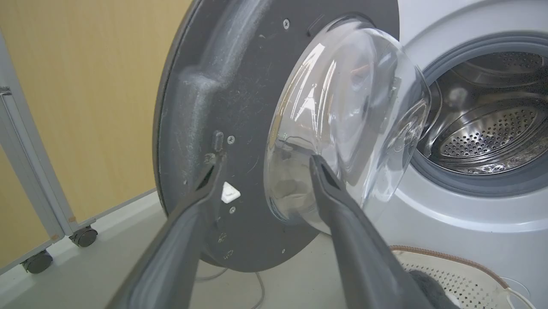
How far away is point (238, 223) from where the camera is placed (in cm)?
22.6

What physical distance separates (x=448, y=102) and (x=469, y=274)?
550mm

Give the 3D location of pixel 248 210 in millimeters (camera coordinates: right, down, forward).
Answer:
(-26, 68, 231)

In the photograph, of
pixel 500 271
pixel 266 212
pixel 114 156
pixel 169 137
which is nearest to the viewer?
pixel 169 137

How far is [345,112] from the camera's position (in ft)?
0.74

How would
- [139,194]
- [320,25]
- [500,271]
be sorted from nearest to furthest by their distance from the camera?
1. [320,25]
2. [500,271]
3. [139,194]

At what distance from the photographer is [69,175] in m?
0.55

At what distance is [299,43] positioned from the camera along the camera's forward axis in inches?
7.68

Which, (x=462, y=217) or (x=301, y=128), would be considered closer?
(x=301, y=128)

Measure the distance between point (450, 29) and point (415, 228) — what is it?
1.561ft

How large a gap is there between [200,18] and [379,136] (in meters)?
0.23

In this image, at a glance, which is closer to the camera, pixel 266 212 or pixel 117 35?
pixel 266 212

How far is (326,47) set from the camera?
208 millimetres

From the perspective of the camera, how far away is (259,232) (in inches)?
10.23

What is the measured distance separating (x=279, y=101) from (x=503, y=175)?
57.3cm

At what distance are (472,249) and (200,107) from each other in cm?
70.0

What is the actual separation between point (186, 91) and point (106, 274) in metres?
0.71

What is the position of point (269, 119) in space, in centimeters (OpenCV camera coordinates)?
(-0.3, -2.9, 20.4)

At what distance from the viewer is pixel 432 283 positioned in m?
0.50

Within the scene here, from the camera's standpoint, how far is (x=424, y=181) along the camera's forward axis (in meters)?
0.52

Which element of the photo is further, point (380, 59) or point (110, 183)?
point (110, 183)

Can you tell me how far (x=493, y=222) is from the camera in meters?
0.46

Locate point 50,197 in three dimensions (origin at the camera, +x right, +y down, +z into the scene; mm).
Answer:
(-586, 126, 525)
